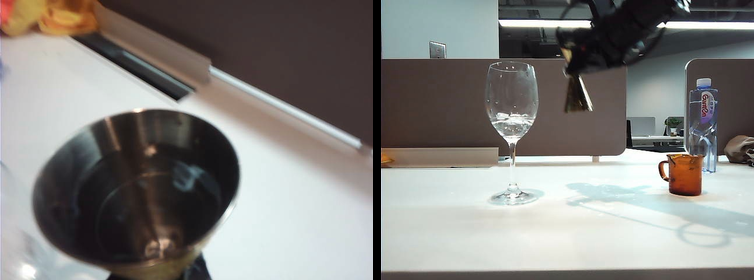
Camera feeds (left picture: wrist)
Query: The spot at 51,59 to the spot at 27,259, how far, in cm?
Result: Straight line: 42.7 centimeters.
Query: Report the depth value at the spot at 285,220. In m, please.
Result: Close to 0.352 meters.
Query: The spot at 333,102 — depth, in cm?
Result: Estimated at 43.9 centimeters.
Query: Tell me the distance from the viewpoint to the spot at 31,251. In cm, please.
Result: Roughly 28.7 centimeters from the viewpoint.
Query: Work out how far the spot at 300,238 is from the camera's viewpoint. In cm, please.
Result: Approximately 33.6 centimeters.
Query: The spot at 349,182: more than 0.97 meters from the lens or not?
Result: no
